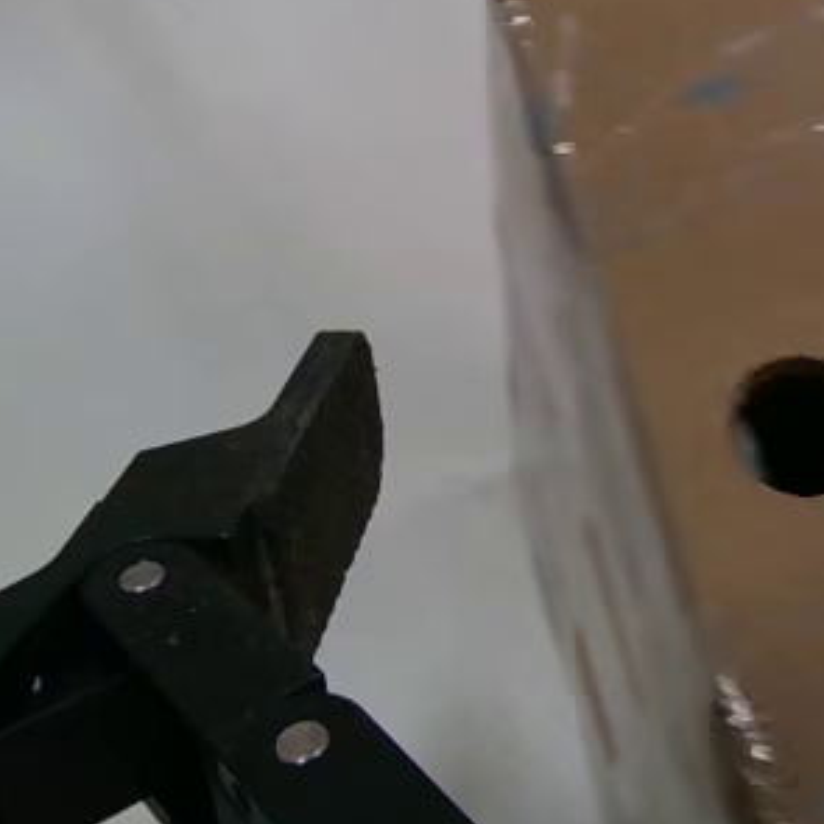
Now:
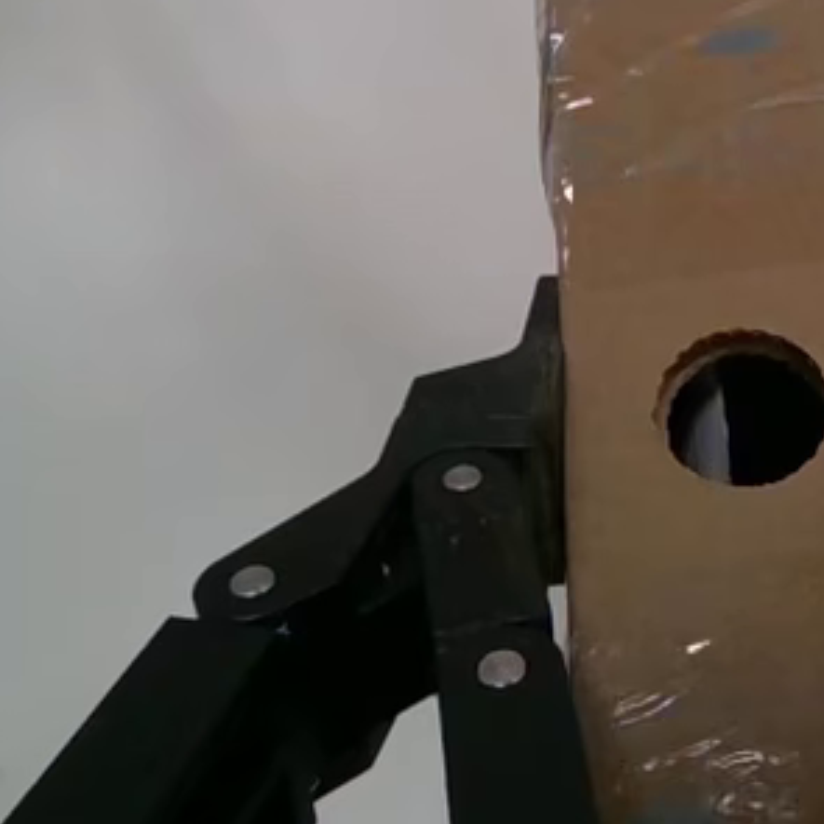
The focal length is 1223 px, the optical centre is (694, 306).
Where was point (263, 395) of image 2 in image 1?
[209, 381]
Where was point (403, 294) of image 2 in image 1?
[352, 288]
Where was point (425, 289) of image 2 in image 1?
[374, 284]
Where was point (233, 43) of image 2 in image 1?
[193, 29]
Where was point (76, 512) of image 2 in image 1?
[19, 489]
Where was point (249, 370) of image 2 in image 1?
[197, 356]
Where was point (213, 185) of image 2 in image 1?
[168, 171]
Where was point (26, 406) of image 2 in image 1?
out of view
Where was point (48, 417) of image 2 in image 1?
out of view
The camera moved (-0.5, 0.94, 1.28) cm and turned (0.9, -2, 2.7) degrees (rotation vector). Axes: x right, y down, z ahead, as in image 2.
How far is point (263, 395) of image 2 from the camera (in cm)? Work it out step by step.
Match in image 1: (209, 381)
Lens distortion: small
Without the rotation = (209, 381) rotated by (-0.9, 2, -2.7) degrees = (262, 421)
Disparity in y = 421 - 395 = 26 px
Pixels from centre = 421 - 306 = 115 px
Depth = (focal length · move down - pixels from centre · move ahead) / disparity = (1223 · 0.94 - 115 · 1.28) / 26 = (1149.62 - 147.2) / 26 = 1002.42 / 26 = 38.6 cm
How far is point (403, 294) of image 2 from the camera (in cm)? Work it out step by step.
Match in image 1: (352, 288)
Lens distortion: small
Without the rotation = (352, 288) rotated by (-0.9, 2, -2.7) degrees = (398, 322)
Disparity in y = 322 - 294 = 28 px
Pixels from centre = 322 - 306 = 16 px
Depth = (focal length · move down - pixels from centre · move ahead) / disparity = (1223 · 0.94 - 16 · 1.28) / 28 = (1149.62 - 20.48) / 28 = 1129.14 / 28 = 40.3 cm
